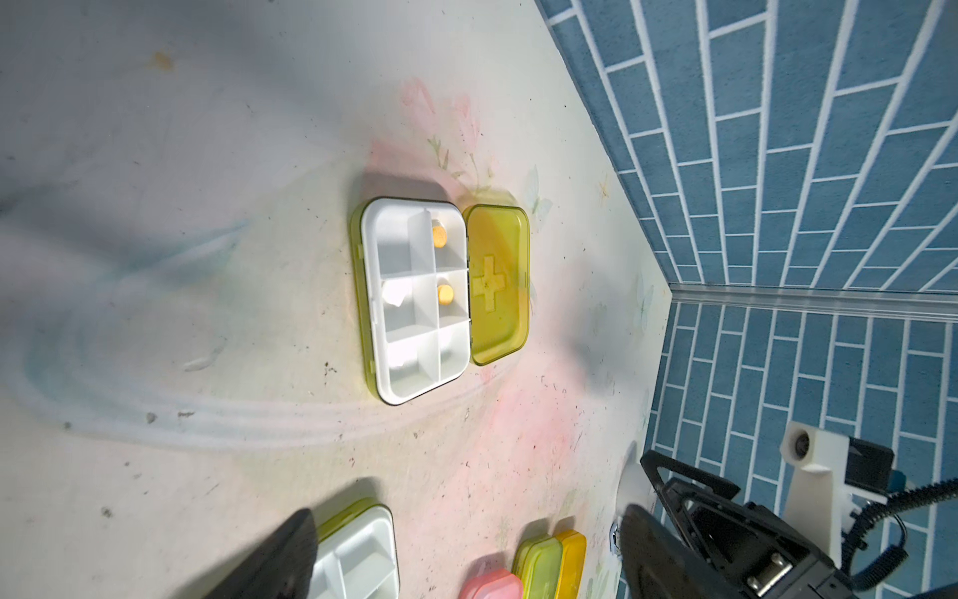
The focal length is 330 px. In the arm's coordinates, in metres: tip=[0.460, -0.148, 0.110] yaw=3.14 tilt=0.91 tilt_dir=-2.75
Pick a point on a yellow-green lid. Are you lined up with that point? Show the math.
Yellow-green lid: at (509, 287)
Going straight down, the gripper lands at: (310, 416)
Offset right in the picture ≈ 0.155 m
Offset up in the picture ≈ 0.047 m
Picture right, in the arm's axes = (cos(yaw), sin(yaw)) = (cos(3.14), sin(3.14)) = (-1.000, 0.002)
Picture up, in the arm's axes = (-sin(yaw), cos(yaw)) = (-0.002, -1.000)
Move = offset right × picture right + offset up × picture up = 0.155 × (-1.000, 0.002) + 0.047 × (-0.002, -1.000) = (-0.155, -0.047) m
New position = tip + move = (0.460, -0.148) + (-0.155, -0.047) = (0.305, -0.195) m
Distance to move = √((-0.155)² + (-0.047)²) = 0.162 m
Lined up (within 0.02 m)? 0.162 ≥ 0.02, so no
